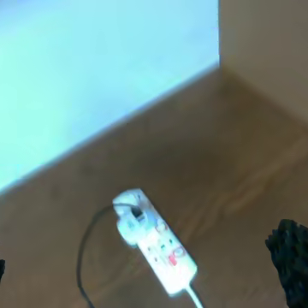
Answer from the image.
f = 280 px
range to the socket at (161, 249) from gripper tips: 16.9 inches
